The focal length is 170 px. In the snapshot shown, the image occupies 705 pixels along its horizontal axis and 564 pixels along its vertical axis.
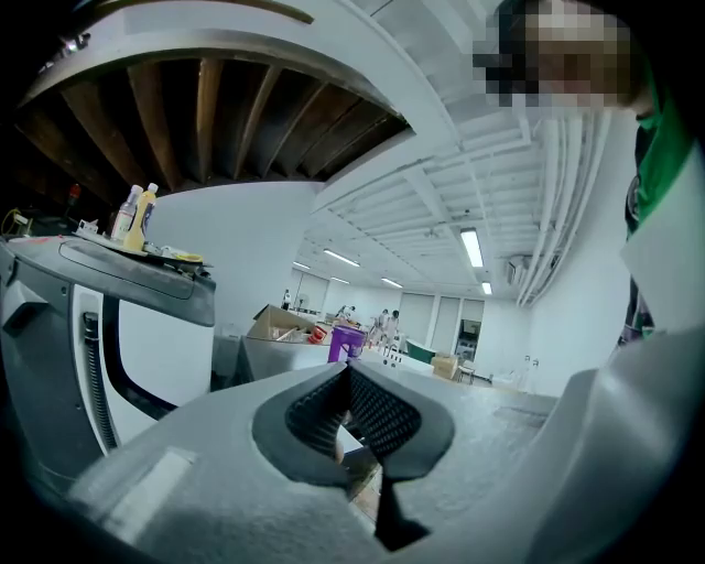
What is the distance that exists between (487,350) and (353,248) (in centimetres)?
504.7

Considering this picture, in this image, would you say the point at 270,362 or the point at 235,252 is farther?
the point at 235,252

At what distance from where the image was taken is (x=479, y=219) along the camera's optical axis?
167.6 centimetres

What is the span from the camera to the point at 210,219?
1.188 meters

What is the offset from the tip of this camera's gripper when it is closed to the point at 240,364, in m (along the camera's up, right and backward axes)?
(-0.306, -0.472, -0.469)

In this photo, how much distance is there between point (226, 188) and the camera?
1225 millimetres

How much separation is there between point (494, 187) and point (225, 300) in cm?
299.2

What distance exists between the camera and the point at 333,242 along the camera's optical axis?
13.104 ft

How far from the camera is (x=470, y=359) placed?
4221 millimetres

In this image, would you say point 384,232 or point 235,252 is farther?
point 384,232

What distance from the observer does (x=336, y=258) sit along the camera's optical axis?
4.366m

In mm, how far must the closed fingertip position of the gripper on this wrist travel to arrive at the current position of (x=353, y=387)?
23

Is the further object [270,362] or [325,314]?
[325,314]

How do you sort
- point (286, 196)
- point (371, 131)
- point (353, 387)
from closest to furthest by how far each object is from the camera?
point (353, 387)
point (371, 131)
point (286, 196)

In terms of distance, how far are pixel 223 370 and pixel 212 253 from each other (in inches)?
39.63

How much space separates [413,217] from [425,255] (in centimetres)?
134.6

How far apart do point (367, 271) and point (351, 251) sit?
99.9 cm

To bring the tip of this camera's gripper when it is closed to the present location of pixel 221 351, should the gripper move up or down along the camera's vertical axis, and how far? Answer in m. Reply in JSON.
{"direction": "down", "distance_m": 0.486}

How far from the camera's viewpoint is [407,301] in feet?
18.812

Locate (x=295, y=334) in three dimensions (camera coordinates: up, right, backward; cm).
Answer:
(-46.4, -46.2, -131.3)

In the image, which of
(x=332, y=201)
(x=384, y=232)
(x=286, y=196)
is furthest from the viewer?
(x=384, y=232)

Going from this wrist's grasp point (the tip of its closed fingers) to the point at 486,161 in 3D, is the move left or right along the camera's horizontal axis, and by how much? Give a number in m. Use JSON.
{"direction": "right", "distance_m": 1.250}

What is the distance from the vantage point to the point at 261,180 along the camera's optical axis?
4.661 ft

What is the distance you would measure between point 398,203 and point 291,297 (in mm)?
4001

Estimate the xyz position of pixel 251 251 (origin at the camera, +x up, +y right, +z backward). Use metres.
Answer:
(0.273, -0.991, -1.505)

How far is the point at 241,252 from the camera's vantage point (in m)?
1.435

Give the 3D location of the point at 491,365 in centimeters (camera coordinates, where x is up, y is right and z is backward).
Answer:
(-260.6, 424.4, -378.3)
